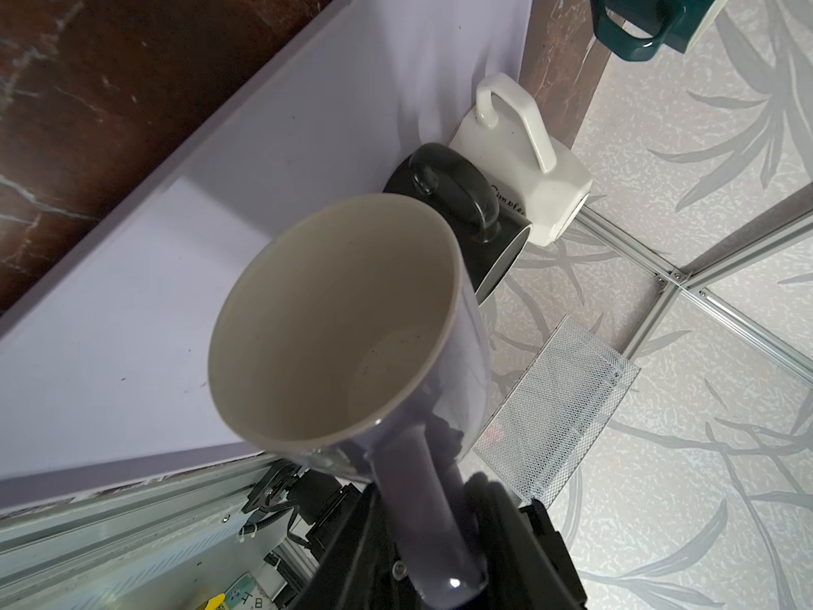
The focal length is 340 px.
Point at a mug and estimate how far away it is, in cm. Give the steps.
Position in the image: (677, 20)
Endpoints: (594, 30), (704, 30)
Size in the image = 704 − 594 = 110 px
True size ≈ 7.2 cm
Depth = focal length × true size / size in the image = 340 × 7.2 / 110 = 22.3 cm
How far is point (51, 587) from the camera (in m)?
0.214
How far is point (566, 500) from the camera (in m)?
0.756
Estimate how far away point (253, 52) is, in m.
0.130
